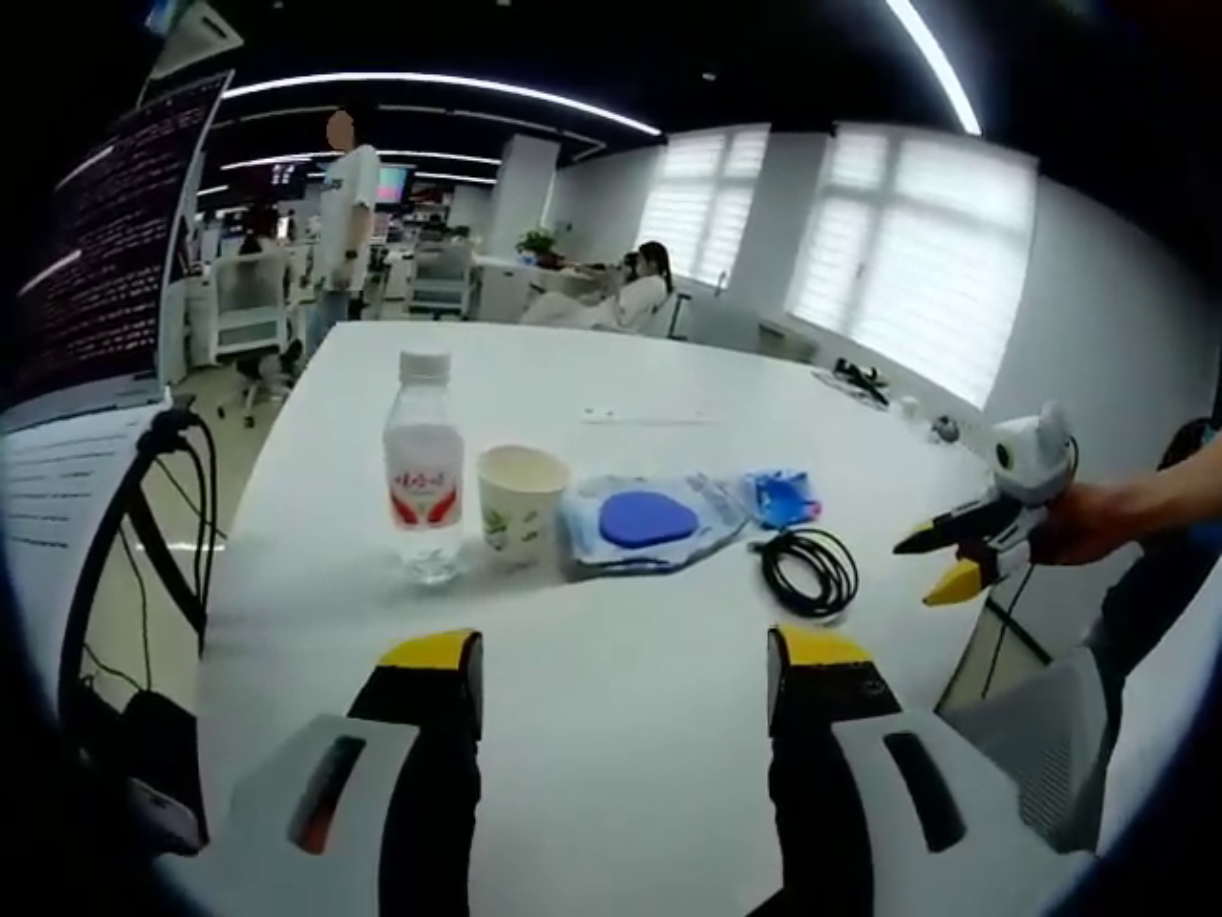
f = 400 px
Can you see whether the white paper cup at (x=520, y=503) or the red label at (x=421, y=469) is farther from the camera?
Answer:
The white paper cup is the farther one.
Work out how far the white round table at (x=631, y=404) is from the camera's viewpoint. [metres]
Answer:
It's about 0.711 metres away.
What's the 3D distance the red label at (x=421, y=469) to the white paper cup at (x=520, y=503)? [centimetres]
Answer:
It's about 8.1 centimetres.
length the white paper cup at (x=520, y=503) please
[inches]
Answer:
It's about 3.8 inches long.
